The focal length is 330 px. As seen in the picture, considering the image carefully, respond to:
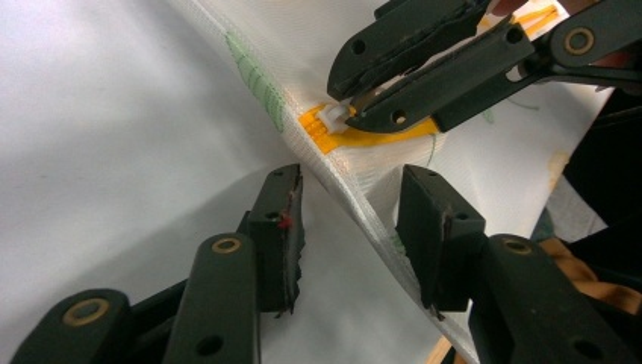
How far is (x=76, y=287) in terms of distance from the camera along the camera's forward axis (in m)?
0.08

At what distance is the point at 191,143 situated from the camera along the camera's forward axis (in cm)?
10.8

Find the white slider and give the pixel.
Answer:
[336, 116]

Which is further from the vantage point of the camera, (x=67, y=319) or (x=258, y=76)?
(x=258, y=76)

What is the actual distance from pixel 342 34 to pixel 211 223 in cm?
11.2

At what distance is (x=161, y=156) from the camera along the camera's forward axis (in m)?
0.10

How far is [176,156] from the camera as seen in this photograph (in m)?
0.10

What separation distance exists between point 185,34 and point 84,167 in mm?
60

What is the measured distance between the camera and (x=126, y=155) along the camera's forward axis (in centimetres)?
9.7

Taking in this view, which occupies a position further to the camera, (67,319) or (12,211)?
(12,211)

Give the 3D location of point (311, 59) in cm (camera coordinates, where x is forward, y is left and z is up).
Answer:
(14.6, 0.4, 5.4)

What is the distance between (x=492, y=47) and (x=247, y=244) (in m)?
0.07

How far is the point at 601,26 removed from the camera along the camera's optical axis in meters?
0.07

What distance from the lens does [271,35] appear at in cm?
13.9

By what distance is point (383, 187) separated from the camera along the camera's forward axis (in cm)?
11.6

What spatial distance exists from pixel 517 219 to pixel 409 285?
128 millimetres

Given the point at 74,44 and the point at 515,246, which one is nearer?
the point at 515,246

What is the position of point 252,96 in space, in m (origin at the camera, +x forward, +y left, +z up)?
(0.124, 0.026, 0.032)
